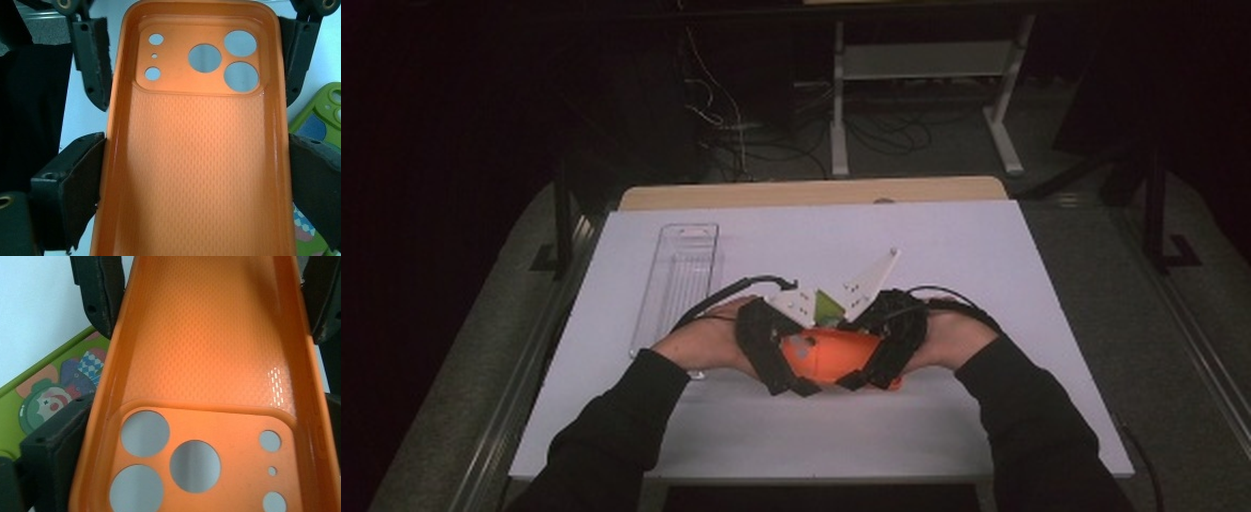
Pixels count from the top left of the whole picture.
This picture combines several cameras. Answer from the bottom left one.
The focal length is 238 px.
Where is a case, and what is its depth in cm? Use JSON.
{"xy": [203, 366], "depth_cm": 9.1}
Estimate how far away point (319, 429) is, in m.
0.073
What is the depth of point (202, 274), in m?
0.109
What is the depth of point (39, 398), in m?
0.169
